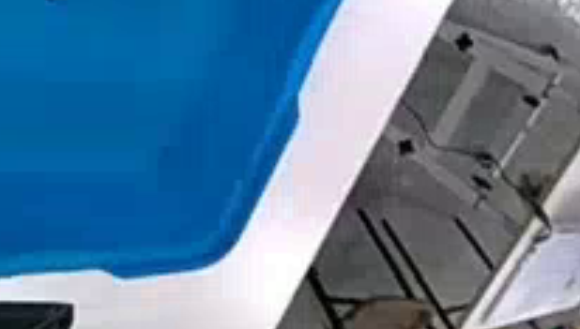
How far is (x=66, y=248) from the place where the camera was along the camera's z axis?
338mm

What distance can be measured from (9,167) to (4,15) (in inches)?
3.80

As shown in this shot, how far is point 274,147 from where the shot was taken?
0.370m

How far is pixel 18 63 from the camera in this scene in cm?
32.3

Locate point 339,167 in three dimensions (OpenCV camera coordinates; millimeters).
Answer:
(44, 2, 551)

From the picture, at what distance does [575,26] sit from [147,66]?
224.9 cm

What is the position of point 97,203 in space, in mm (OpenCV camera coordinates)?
(-117, 23, 375)

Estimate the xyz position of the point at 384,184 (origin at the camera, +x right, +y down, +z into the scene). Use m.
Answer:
(0.320, 0.065, 2.078)

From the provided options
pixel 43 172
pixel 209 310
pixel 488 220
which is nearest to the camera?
pixel 43 172

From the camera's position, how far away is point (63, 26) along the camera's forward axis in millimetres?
324

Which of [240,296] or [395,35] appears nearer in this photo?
[395,35]

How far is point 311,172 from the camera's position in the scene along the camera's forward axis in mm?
531

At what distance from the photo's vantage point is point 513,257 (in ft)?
3.626

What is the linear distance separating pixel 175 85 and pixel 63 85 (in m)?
0.071

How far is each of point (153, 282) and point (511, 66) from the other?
0.980 m

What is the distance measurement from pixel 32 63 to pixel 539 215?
927 mm

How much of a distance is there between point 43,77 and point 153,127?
8.2 cm

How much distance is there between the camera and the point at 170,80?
384mm

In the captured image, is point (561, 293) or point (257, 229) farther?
point (561, 293)

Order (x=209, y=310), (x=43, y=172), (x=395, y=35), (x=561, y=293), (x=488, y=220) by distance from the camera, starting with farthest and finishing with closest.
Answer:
(x=488, y=220) > (x=561, y=293) > (x=209, y=310) > (x=395, y=35) > (x=43, y=172)

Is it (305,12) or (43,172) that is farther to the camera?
(43,172)

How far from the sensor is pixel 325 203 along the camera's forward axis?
57.4 centimetres

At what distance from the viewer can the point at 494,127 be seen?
2.248m
